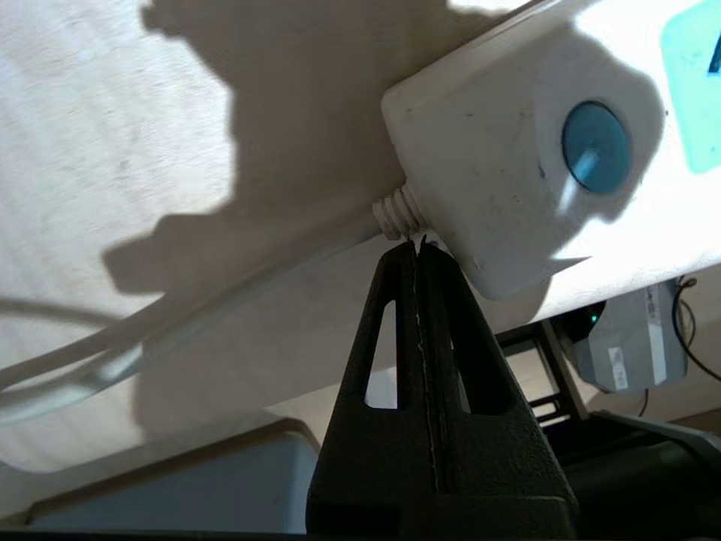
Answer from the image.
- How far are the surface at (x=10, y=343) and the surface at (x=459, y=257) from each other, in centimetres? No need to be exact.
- ~14 cm.
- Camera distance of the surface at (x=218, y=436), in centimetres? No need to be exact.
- ~117 cm.
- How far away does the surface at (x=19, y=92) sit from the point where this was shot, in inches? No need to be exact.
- ~5 in.
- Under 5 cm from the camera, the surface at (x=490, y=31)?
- No.
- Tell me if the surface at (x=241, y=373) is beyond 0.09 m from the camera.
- Yes.
